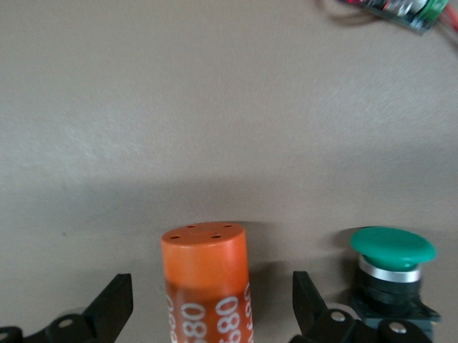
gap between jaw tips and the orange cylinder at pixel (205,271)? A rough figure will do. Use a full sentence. The gap between the jaw tips and the orange cylinder at pixel (205,271) is about 4 centimetres.
